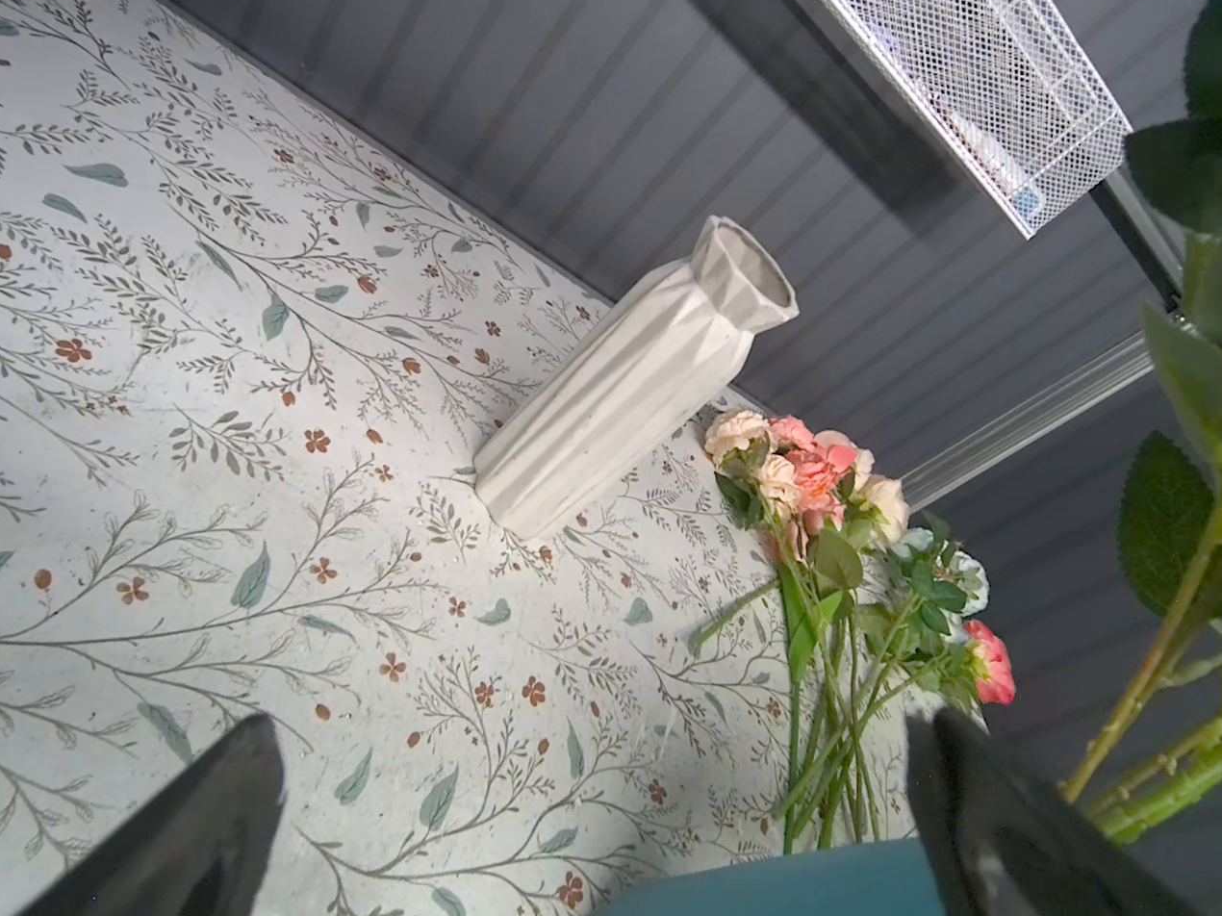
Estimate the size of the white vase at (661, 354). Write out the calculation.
Physical size ≈ 24.4 cm
Edges: (496, 520), (765, 251)
Size in the image = √((765 − 496)² + (520 − 251)²) = 380 px
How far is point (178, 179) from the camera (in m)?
0.445
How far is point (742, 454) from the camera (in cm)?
68.6
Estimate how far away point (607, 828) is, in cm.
38.2
